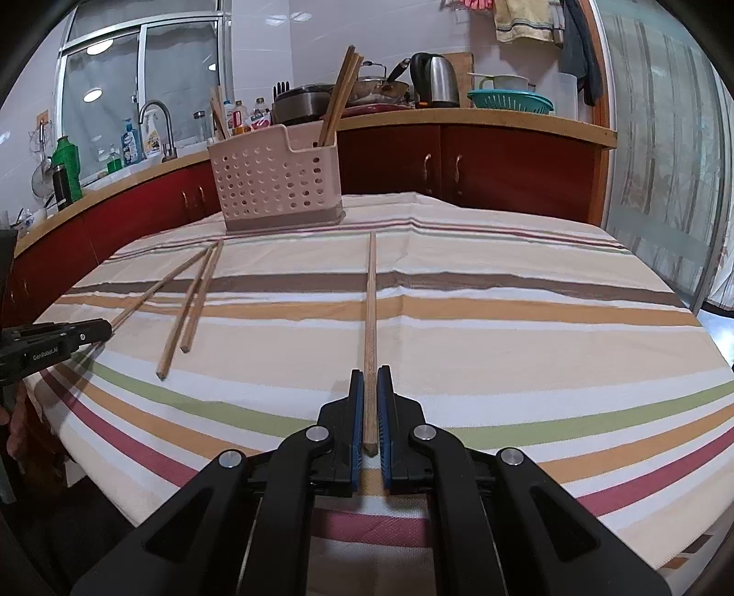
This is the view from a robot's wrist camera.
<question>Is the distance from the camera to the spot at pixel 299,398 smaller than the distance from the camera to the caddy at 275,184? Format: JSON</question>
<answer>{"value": true}</answer>
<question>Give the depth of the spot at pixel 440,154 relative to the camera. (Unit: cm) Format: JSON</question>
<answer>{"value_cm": 60.3}</answer>
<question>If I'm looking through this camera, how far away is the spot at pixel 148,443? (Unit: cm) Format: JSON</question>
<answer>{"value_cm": 10.4}</answer>
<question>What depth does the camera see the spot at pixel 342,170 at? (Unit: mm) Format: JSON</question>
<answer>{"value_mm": 828}</answer>
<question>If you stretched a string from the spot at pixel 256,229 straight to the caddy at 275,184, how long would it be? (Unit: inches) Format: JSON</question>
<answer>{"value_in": 3.0}</answer>
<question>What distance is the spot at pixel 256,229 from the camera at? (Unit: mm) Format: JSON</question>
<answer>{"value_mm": 375}</answer>
